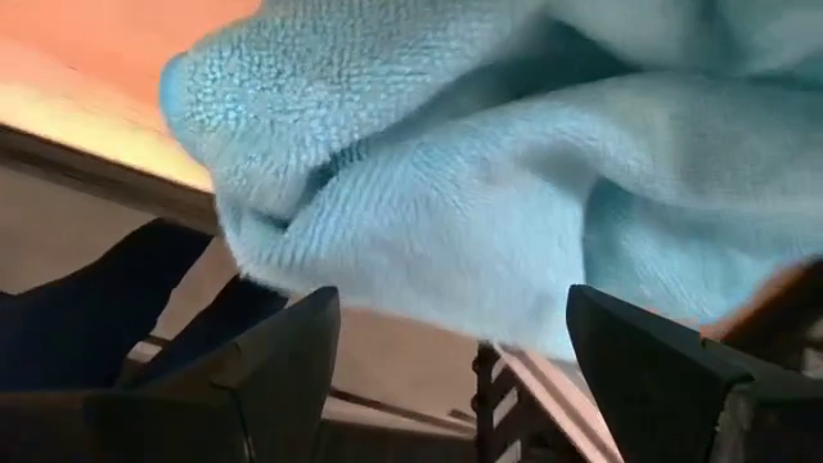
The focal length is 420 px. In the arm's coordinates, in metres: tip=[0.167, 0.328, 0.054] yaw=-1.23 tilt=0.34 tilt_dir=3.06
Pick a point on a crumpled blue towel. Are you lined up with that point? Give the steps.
Crumpled blue towel: pixel (516, 167)
Where the gripper would land: (461, 264)
Offset right in the image: about 0.013 m
Offset up in the image: about 0.026 m
Image right, in the arm's axes = (cos(yaw), sin(yaw)) = (cos(-1.23), sin(-1.23)) = (0.334, -0.942)
Image up, in the arm's axes = (-sin(yaw), cos(yaw)) = (0.942, 0.334)
Move = offset right * image right + offset up * image up = 0.013 * (0.334, -0.942) + 0.026 * (0.942, 0.334) = (0.029, -0.004) m
New position = tip + move = (0.167, 0.328) + (0.029, -0.004) = (0.196, 0.324) m
Distance to move = sqrt(0.029^2 + (-0.004)^2) = 0.029 m
Lined up (within 0.02 m)? 0.029 >= 0.02, so no
